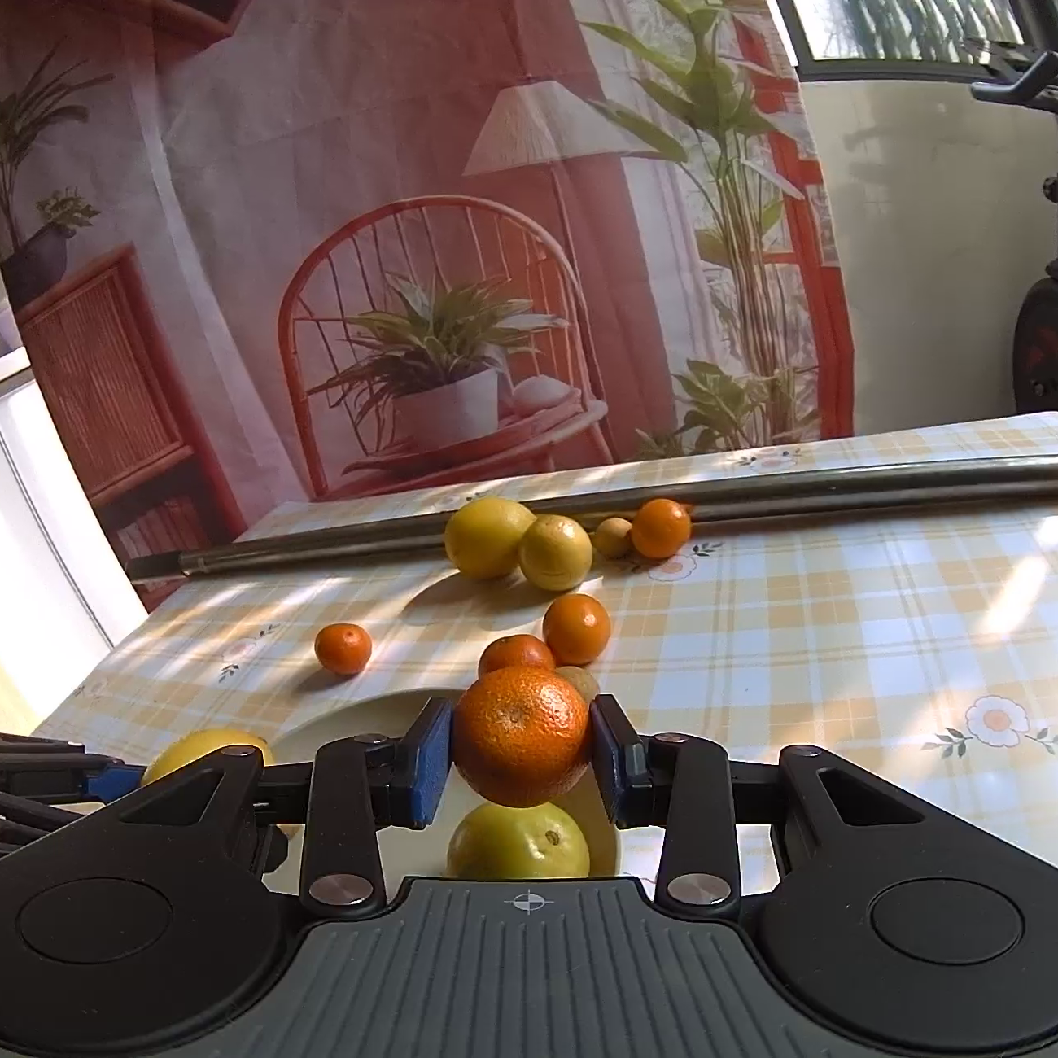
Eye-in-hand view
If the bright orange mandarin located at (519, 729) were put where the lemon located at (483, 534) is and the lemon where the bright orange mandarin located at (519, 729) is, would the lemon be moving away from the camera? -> No.
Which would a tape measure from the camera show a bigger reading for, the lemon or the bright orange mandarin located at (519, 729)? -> The lemon.
